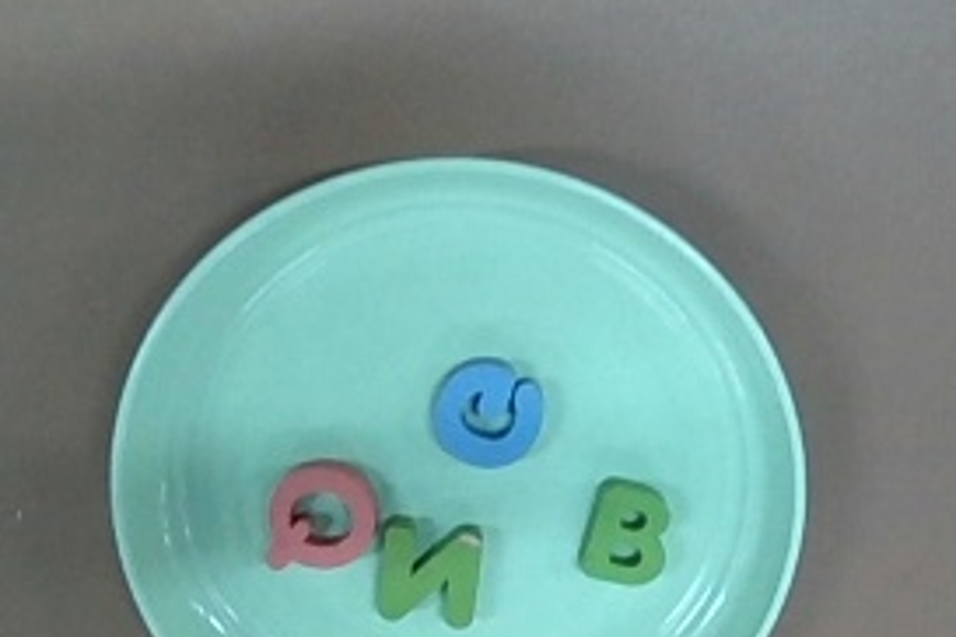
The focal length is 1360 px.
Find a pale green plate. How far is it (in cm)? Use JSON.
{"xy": [316, 327], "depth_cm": 39.0}
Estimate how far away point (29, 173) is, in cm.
37.8
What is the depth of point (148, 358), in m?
0.370
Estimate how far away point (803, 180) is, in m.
0.389
